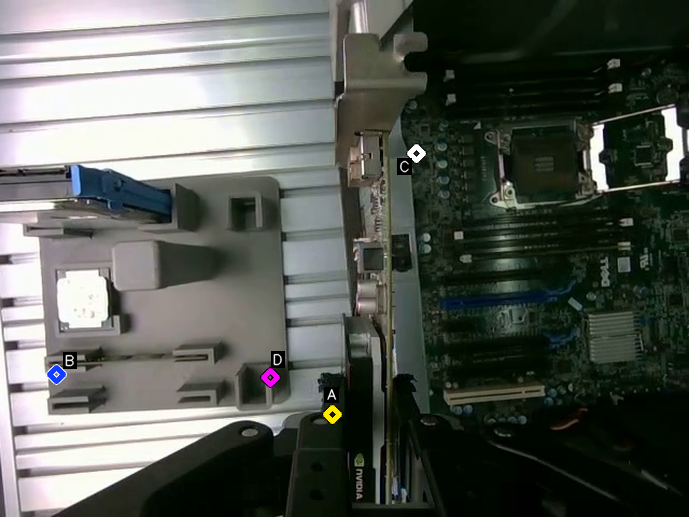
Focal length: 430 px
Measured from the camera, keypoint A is 0.116 m away.
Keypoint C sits 0.371 m from the camera.
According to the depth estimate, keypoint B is 0.381 m from the camera.
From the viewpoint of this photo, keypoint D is 0.350 m away.
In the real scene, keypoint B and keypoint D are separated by 0.203 m, point to point.
